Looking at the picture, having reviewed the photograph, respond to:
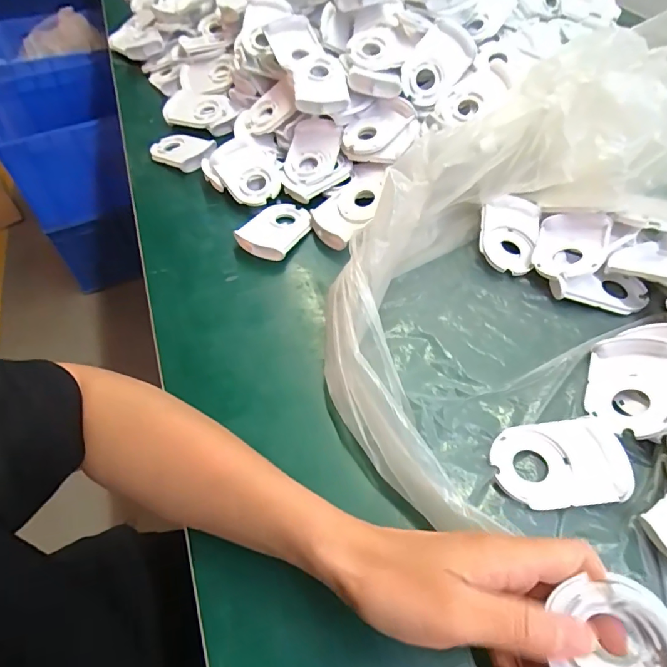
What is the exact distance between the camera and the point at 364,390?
12.58 inches

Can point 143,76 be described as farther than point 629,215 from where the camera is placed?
Yes

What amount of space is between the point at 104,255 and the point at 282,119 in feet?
3.528

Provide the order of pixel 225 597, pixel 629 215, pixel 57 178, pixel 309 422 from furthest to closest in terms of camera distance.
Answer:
pixel 57 178 > pixel 629 215 > pixel 309 422 > pixel 225 597

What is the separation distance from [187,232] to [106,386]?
207 millimetres

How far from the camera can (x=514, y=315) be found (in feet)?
1.344

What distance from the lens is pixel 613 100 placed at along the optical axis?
0.353 meters

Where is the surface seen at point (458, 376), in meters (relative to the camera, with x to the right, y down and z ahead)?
(0.100, 0.034, 0.369)

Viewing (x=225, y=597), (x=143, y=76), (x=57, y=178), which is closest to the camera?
(x=225, y=597)

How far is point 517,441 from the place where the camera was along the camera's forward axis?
0.332 m

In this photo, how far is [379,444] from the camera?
12.36 inches

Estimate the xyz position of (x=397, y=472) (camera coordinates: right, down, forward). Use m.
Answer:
(0.042, 0.092, 0.303)

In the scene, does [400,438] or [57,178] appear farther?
[57,178]

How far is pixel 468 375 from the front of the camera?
1.211ft

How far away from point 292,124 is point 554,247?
0.308 meters

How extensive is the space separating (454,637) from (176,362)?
0.914 ft

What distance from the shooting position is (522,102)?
0.367 metres

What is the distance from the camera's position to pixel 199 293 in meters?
0.410

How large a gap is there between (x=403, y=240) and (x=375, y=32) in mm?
291

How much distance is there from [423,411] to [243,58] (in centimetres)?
46.1

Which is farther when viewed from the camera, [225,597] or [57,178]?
[57,178]

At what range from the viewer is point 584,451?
0.323 m

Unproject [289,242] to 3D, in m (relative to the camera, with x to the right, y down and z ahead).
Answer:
(-0.044, -0.090, 0.445)
